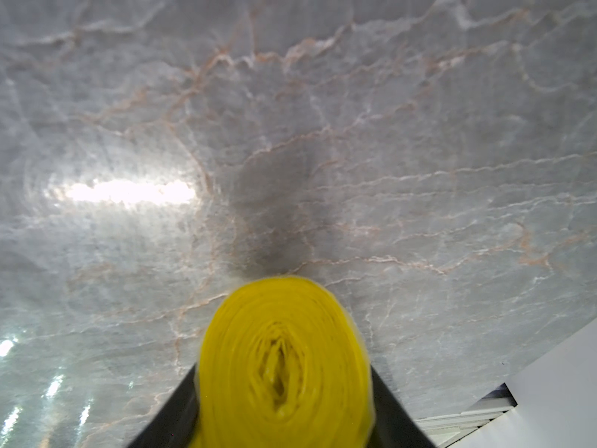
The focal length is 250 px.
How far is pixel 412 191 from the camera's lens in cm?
9.5

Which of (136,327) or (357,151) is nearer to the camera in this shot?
(357,151)

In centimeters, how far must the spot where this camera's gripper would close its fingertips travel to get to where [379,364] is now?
12.2

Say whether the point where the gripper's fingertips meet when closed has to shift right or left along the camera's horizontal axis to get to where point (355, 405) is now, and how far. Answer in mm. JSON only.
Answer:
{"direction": "right", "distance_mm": 22}

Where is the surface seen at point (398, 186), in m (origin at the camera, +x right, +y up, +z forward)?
(0.035, 0.013, 0.093)

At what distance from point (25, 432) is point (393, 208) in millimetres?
295

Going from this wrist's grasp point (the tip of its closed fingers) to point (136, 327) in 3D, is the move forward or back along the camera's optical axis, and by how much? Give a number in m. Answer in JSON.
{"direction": "forward", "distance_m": 0.022}

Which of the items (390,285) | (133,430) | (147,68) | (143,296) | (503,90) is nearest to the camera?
(147,68)

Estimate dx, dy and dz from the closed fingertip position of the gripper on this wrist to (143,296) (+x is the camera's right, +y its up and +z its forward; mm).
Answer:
(-61, 19, 10)

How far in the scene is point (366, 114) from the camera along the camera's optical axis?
7.4cm

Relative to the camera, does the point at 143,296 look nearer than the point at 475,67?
No

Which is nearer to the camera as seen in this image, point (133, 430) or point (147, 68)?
point (147, 68)

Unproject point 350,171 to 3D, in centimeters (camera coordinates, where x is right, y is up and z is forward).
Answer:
(1.7, 1.6, 8.5)

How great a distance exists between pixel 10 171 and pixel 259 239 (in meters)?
0.077

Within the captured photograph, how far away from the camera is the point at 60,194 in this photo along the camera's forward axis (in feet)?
0.236

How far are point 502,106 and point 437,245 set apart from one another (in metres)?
0.055

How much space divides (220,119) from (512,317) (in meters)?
0.209

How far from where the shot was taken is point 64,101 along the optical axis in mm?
58

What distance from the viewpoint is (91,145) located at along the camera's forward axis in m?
0.065

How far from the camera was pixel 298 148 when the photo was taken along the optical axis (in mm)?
77

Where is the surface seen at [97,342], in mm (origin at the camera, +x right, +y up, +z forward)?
(-103, -56, 121)

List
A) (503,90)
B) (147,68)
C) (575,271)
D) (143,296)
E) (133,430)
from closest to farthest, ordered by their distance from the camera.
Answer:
(147,68)
(503,90)
(143,296)
(575,271)
(133,430)

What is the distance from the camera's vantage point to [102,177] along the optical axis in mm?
71

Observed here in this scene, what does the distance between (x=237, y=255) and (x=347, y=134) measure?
0.191ft

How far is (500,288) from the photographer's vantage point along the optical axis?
14.8 cm

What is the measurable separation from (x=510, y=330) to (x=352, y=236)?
0.163 meters

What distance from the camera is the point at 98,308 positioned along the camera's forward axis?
4.17 inches
